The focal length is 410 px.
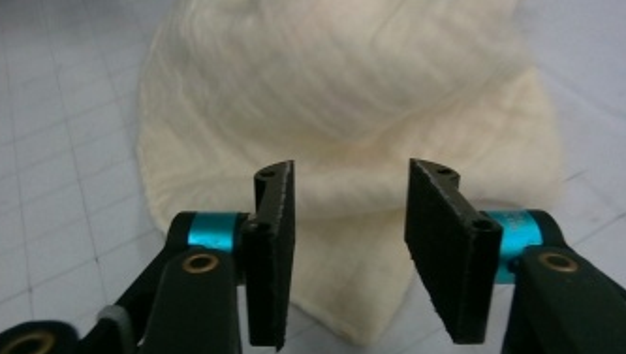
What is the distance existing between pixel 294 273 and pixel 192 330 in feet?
0.268

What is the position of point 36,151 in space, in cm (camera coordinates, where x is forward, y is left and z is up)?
(17.9, 12.2, 1.1)

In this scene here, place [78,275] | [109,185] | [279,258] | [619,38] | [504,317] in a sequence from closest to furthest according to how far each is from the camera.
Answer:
1. [279,258]
2. [504,317]
3. [78,275]
4. [109,185]
5. [619,38]

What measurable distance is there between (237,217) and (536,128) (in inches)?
5.21

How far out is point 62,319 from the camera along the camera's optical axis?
133mm

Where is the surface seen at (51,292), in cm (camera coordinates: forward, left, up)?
(13.9, 9.0, -4.0)

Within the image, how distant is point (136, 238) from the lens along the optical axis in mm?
148

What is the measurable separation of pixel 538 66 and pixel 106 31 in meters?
0.223

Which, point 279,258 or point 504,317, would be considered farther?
point 504,317

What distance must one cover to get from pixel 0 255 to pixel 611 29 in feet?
0.912

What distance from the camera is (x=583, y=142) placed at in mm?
156

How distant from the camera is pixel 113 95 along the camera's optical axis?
0.195m

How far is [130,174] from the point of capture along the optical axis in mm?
166

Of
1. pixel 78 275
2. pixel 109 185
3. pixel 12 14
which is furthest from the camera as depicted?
pixel 12 14

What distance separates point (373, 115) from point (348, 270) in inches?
2.54

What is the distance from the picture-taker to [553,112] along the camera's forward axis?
16.6 centimetres

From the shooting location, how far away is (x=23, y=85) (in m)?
0.206

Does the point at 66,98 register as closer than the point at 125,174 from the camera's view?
No

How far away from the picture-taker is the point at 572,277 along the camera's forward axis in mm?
64

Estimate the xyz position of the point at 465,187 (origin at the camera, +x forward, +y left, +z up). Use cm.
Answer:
(14.0, -5.2, -0.4)

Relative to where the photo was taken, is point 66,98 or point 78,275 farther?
point 66,98

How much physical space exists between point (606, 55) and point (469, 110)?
7.3 cm

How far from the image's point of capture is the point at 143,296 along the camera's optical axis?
0.228ft
